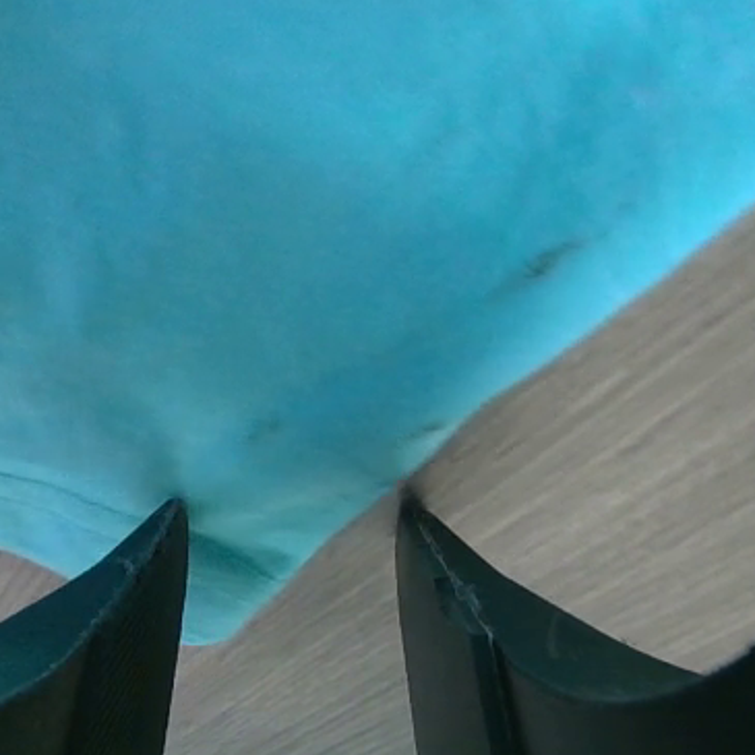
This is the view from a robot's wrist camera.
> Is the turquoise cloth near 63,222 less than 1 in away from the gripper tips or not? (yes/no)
No
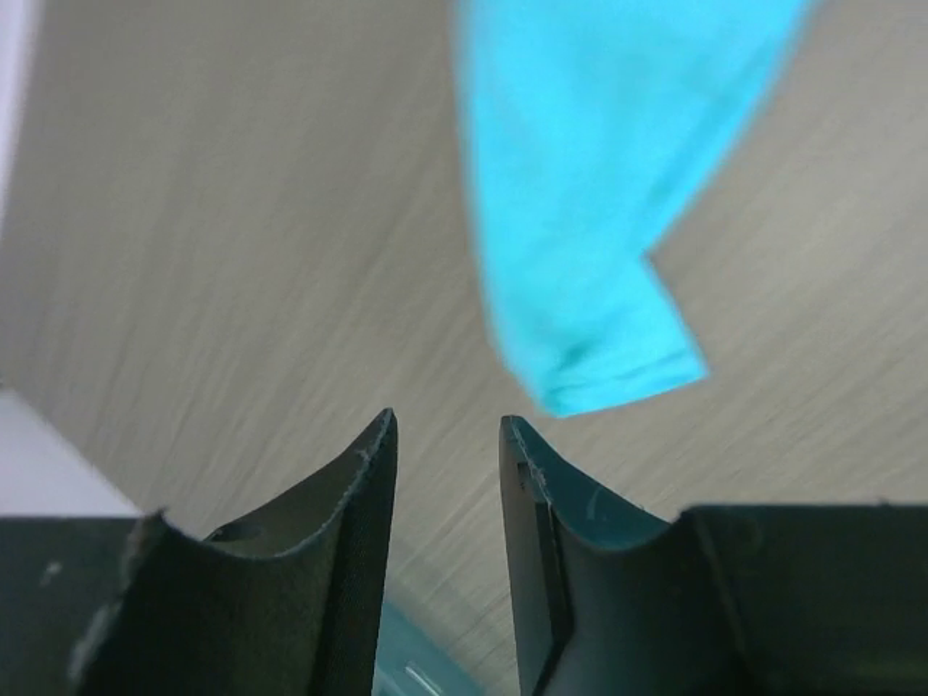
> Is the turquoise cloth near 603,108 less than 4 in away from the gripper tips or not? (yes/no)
No
